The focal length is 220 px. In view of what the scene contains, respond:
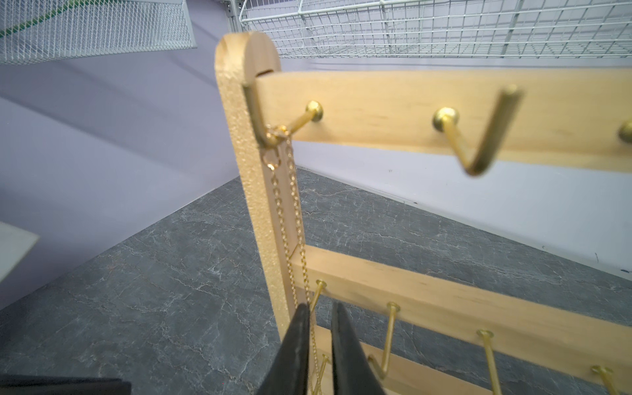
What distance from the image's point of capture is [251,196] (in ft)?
0.31

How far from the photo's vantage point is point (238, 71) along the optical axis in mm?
70

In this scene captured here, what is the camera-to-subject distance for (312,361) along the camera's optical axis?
6.50 inches

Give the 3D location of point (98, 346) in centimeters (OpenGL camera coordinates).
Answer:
(-27.2, -17.8, -27.4)

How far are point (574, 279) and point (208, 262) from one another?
0.54 m

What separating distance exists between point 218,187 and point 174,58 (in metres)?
0.29

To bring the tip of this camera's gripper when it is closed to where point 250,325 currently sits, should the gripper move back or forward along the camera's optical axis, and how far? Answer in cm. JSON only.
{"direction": "forward", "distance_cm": 18.8}

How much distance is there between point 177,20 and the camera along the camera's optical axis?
12.49 inches

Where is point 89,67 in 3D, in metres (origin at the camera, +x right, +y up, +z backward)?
(-0.380, 0.192, -0.367)

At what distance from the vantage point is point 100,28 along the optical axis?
261 mm

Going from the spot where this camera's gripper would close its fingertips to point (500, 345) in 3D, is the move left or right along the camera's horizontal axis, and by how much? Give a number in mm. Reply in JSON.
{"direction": "right", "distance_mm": 82}

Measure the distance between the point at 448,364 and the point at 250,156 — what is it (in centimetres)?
29.1

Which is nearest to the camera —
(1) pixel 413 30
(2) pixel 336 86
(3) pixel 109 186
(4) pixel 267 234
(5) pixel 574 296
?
(2) pixel 336 86

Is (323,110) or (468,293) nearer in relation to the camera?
(323,110)

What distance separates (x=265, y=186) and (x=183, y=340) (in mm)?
291

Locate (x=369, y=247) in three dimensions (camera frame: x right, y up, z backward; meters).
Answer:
(0.088, -0.087, -0.372)

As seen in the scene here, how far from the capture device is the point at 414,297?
106 millimetres

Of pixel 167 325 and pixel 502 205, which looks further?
pixel 502 205

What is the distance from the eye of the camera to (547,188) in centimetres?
32.9

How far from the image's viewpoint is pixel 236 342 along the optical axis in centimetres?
26.7

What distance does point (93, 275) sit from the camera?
0.36 meters

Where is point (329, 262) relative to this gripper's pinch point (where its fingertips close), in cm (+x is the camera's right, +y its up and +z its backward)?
(0.6, 1.4, -2.9)

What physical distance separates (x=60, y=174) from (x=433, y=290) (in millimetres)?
557

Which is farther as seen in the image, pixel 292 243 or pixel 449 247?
pixel 449 247

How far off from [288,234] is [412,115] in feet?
0.23

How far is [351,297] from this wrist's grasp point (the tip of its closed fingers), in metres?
0.03

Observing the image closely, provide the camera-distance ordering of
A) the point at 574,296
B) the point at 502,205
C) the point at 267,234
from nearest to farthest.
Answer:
the point at 267,234
the point at 574,296
the point at 502,205
